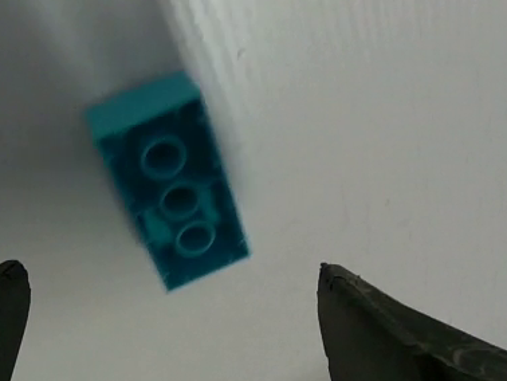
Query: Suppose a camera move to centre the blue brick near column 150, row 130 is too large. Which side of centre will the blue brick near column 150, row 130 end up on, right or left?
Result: right
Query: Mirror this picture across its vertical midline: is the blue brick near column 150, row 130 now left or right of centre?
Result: right
